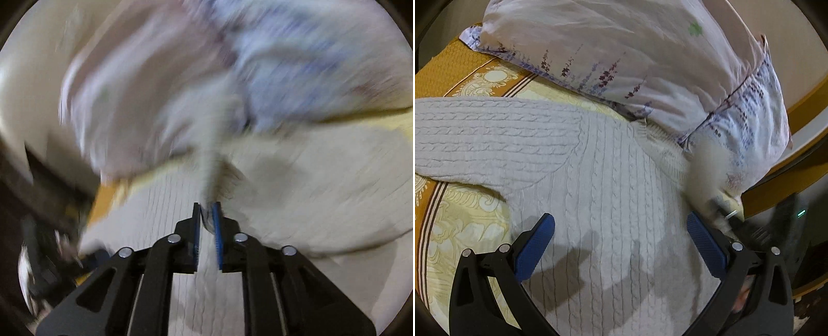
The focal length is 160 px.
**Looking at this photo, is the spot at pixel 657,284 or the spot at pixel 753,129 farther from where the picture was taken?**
The spot at pixel 753,129, I'd say.

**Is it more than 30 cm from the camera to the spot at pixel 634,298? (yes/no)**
no

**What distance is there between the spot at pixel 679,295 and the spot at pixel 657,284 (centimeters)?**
The distance is about 5.7 cm.

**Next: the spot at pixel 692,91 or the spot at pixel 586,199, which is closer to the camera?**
Going with the spot at pixel 586,199.

